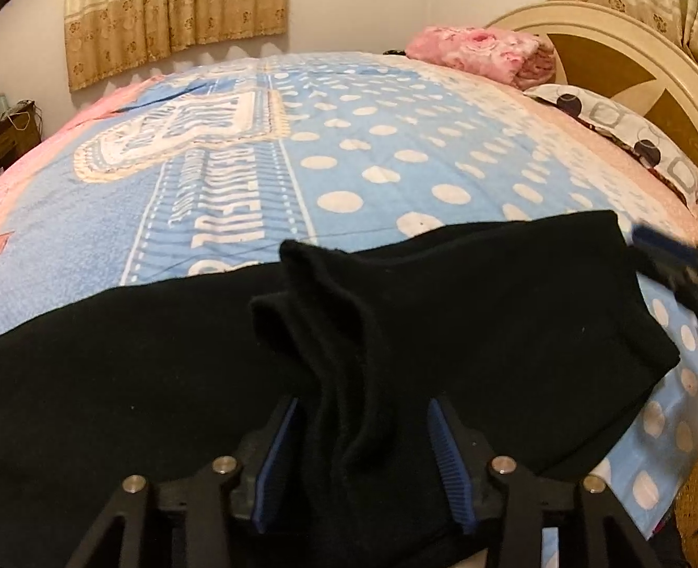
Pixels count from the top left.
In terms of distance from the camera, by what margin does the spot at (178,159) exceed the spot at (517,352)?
5.8 in.
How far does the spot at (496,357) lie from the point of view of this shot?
I'd estimate 5.3 in.
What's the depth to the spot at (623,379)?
That's 5.2 in.
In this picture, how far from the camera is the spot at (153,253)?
Close to 7.2 in.
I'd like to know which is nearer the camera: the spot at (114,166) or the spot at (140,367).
The spot at (140,367) is closer to the camera.
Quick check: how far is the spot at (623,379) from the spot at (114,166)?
It's about 20.2 in.
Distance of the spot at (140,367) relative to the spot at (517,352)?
Around 6.8 in, point to point.
